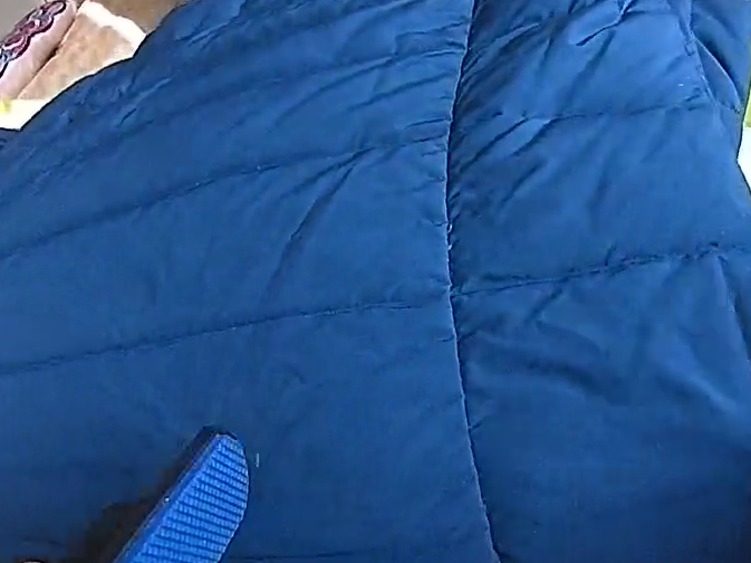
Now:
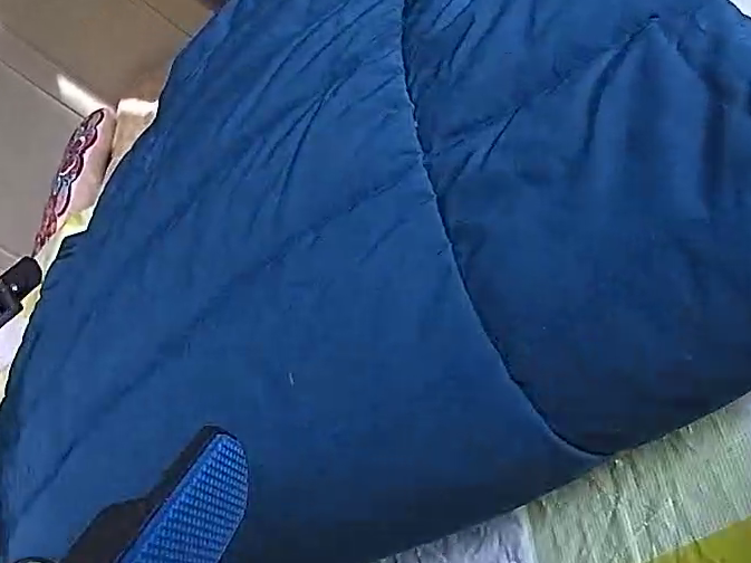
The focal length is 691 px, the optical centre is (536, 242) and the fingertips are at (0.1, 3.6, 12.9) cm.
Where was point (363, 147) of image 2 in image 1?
[388, 249]
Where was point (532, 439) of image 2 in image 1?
out of view
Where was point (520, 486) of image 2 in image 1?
out of view
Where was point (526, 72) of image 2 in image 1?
[582, 251]
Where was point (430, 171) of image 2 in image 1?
[456, 309]
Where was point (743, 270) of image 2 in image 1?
[727, 530]
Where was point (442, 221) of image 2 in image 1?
[459, 369]
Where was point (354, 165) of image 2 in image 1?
[375, 265]
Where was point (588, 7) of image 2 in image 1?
[658, 207]
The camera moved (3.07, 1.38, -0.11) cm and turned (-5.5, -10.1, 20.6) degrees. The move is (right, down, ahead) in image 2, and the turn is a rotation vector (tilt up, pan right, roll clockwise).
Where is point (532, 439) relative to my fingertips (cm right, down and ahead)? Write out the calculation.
Same point in image 1: out of view, so can't triangulate
Depth by eye: about 12.7 cm
Right of the camera = (x - centre x) * depth / focal length = (532 - 536) * 12.7 / 691 = -0.1 cm
Down from the camera = (y - centre y) * depth / focal length = (439 - 242) * 12.7 / 691 = 3.6 cm
Offset = (right, down, depth) - fingertips = (-0.1, 3.6, 12.7) - (0.1, 3.6, 12.9) = (-0.2, 0.0, -0.2) cm
Between the fingers? yes
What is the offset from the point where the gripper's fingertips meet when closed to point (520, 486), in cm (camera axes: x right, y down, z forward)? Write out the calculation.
Same point in image 1: out of view, so can't triangulate
Depth by eye: about 13.4 cm
Right of the camera: about -0.3 cm
Down from the camera: about 4.9 cm
Offset = (right, down, depth) - fingertips = (-0.3, 4.9, 13.4) - (0.1, 3.6, 12.9) = (-0.4, 1.3, 0.5) cm
Between the fingers? maybe
